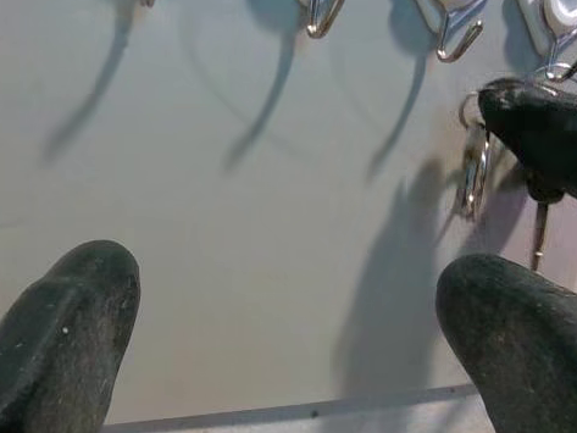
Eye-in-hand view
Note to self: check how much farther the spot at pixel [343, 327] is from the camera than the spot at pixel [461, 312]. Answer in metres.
around 0.14 m

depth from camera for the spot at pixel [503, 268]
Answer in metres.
around 0.09 m

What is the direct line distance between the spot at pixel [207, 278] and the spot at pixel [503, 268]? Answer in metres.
around 0.14 m

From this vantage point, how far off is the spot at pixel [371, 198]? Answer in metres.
around 0.23 m

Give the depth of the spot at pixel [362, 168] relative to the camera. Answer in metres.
around 0.22 m

